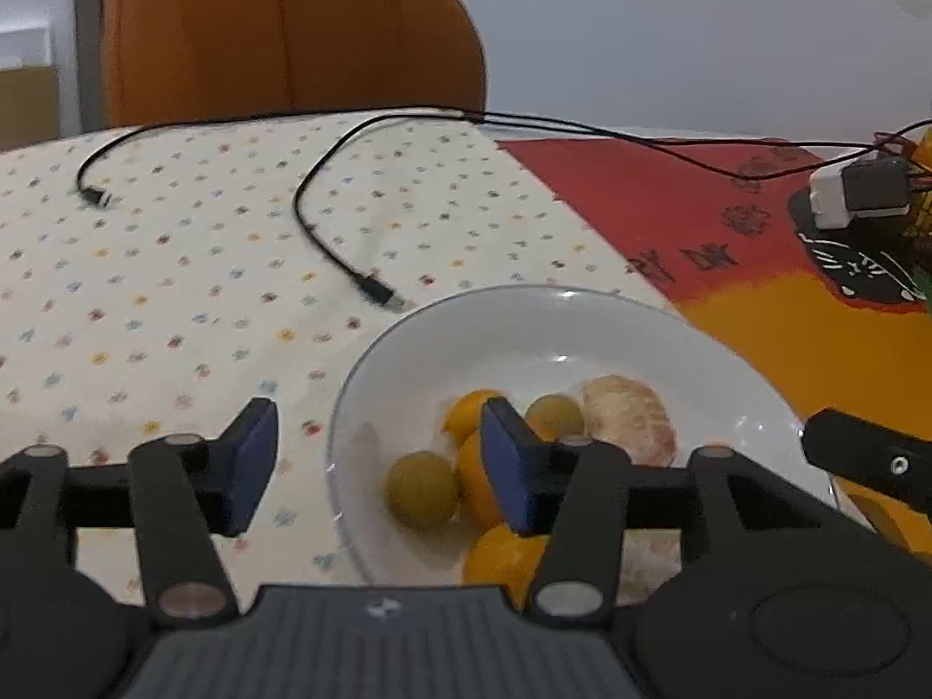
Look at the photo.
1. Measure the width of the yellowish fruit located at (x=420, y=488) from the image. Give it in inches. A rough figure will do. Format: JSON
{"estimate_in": 1}
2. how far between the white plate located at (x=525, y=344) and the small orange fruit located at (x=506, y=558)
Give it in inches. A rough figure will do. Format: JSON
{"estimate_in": 5}
